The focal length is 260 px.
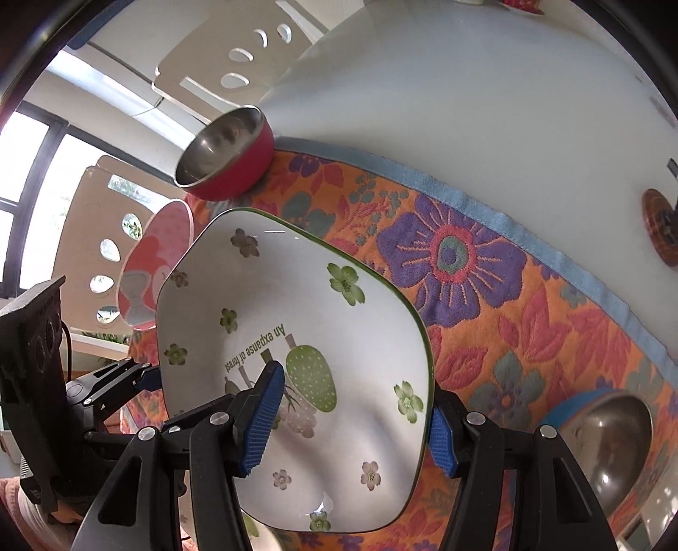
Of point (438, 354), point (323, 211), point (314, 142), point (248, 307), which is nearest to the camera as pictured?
point (248, 307)

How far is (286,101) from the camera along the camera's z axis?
0.288 meters

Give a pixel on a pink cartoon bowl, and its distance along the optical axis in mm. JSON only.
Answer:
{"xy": [157, 263], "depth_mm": 271}

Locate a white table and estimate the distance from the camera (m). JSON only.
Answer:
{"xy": [466, 106], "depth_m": 0.196}

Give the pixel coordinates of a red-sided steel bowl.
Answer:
[229, 153]

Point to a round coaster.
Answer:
(661, 229)

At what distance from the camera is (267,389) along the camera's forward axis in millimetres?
93

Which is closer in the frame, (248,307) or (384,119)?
(248,307)

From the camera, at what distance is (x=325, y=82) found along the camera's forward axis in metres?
0.271

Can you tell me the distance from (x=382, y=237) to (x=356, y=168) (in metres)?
0.079

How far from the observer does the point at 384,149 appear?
0.721 ft

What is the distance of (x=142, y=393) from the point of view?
0.301 metres

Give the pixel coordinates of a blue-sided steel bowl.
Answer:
(602, 437)

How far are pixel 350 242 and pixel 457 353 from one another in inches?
4.73

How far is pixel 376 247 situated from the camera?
20.3 centimetres

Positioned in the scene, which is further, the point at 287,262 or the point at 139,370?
the point at 139,370

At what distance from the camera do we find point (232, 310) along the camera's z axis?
5.99 inches

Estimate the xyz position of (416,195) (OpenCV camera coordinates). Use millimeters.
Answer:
(63, -87, 199)

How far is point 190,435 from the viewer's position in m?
0.064

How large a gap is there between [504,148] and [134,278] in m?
0.427

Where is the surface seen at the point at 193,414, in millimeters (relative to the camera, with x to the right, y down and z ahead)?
(-83, 64, 121)

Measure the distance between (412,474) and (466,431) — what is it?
0.038 metres
